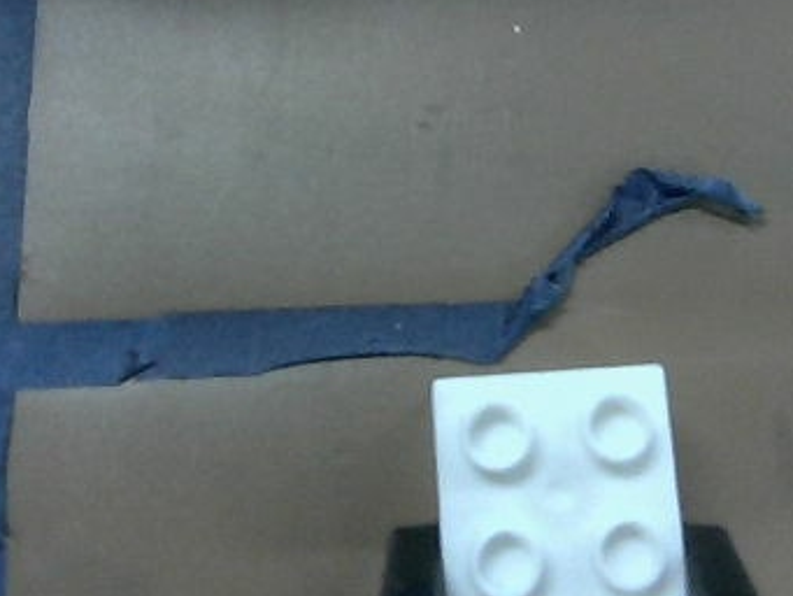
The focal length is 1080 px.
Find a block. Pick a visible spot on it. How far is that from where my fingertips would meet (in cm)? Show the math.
Where the fingertips would meet: at (558, 594), depth ≈ 16.0 cm
Block: at (559, 508), depth ≈ 14.4 cm
Ahead = object depth − fingertip depth = 14.4 − 16.0 = -1.6 cm
Right of the fingertips ≈ -0.1 cm
Down from the fingertips ≈ -1.7 cm
Straight-line distance = √(ahead² + right² + down²) = √((-1.6)² + (-0.1)² + (-1.7)²) = 2.3 cm
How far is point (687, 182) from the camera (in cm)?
17.7
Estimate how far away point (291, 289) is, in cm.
16.8
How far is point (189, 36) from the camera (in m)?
0.176
